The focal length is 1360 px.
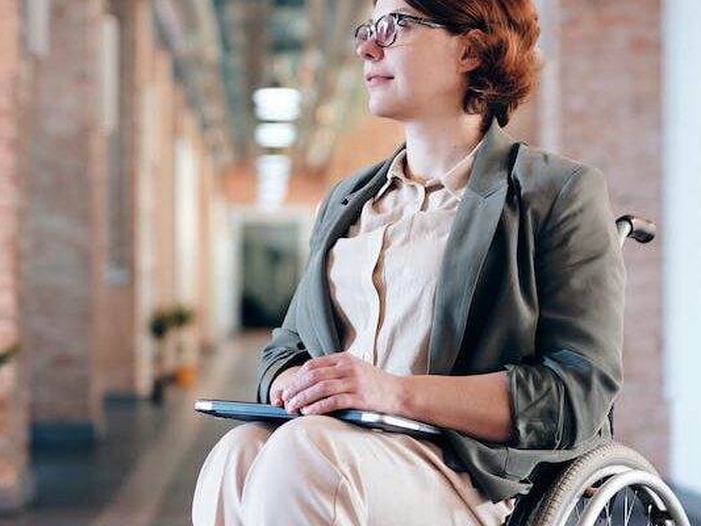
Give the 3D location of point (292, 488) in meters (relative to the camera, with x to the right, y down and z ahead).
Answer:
(-0.07, 0.26, 1.56)

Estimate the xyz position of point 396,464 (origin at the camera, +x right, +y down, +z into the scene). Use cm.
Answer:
(6, 24, 164)

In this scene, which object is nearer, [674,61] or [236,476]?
[236,476]

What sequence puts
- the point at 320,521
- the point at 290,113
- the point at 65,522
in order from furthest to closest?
the point at 290,113 > the point at 65,522 > the point at 320,521

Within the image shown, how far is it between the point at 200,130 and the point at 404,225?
19803 mm

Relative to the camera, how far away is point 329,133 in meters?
23.5

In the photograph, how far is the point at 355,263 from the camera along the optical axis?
1936 millimetres

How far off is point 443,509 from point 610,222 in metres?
0.47

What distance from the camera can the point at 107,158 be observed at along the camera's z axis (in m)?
11.4

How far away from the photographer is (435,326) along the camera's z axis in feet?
5.88

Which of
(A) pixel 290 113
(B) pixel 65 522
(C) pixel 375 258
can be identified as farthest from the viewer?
(A) pixel 290 113

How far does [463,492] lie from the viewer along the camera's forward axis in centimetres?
170

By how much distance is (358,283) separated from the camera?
192 cm

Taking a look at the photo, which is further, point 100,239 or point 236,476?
point 100,239

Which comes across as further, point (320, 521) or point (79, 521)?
point (79, 521)

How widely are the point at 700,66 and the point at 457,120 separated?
3862 millimetres

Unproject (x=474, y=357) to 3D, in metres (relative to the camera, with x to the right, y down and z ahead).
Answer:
(0.16, 0.12, 1.81)

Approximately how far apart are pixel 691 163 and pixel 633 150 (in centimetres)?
49

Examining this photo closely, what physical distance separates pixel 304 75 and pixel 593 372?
1550 cm

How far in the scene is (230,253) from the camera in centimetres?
2823

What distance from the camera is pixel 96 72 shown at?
344 inches

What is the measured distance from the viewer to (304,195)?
2958 centimetres

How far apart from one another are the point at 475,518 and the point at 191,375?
13.0 meters
